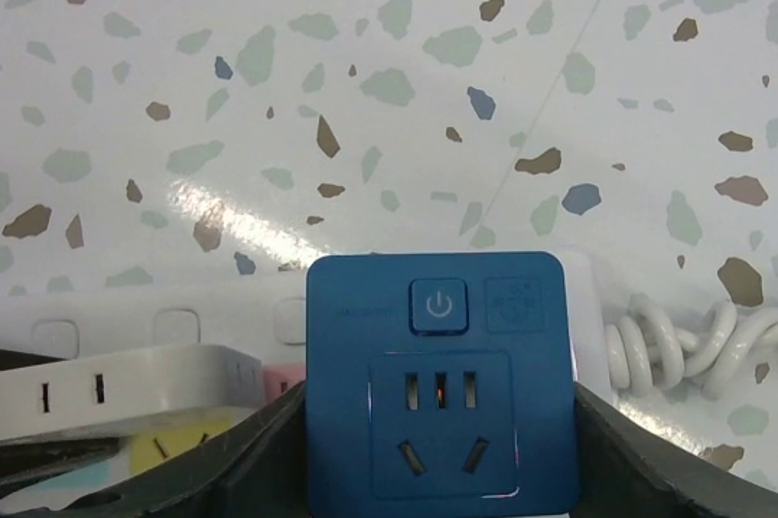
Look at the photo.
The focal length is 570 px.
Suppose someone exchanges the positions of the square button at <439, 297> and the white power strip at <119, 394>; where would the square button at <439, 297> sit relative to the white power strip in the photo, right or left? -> left
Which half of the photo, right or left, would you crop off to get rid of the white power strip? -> left
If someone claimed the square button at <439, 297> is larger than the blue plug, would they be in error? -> yes
